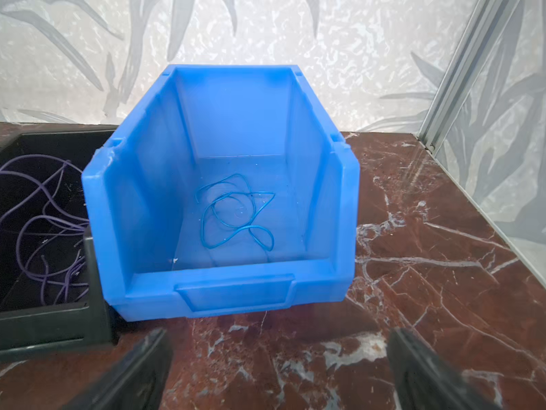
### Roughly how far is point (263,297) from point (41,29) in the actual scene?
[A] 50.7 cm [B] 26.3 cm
A

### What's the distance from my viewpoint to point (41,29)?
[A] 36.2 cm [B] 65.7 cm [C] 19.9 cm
A

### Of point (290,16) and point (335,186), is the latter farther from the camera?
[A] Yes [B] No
B

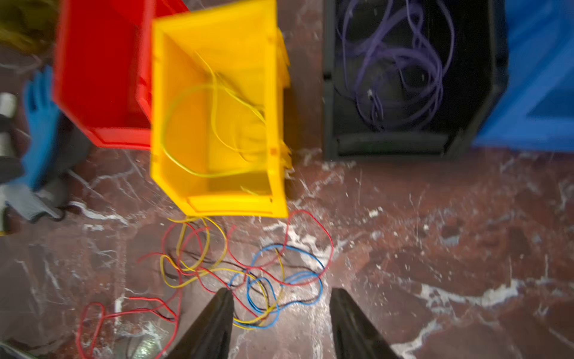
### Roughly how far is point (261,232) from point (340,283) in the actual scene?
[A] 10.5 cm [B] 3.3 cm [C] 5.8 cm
A

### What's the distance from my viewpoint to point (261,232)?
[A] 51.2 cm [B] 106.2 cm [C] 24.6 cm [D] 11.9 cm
C

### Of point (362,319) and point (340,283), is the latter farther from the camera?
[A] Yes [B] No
A

